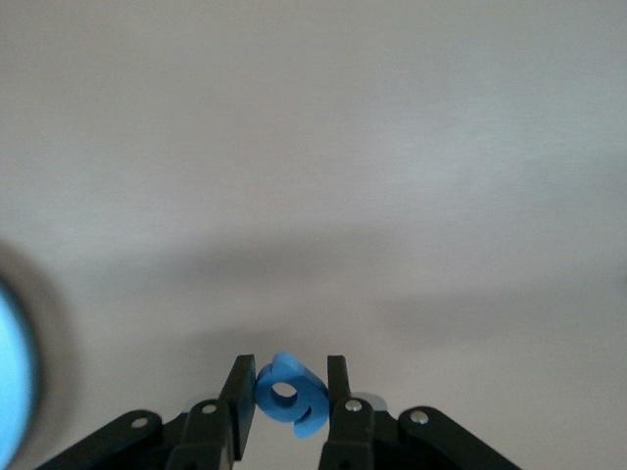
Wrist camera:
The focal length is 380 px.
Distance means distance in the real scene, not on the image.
The segment joining the spot at (467, 134) and the spot at (198, 367) has a length of 23.5 cm.
The segment joining the spot at (265, 264) and the spot at (239, 249) has a length of 2.1 cm.
The segment joining the spot at (548, 392) and the spot at (287, 123) has a length of 24.0 cm.
The spot at (198, 367) sits 26.0 cm from the camera.
The distance from the camera to the spot at (548, 392) is 24.1 cm.
The spot at (456, 187) has a depth from the camera of 23.8 cm.
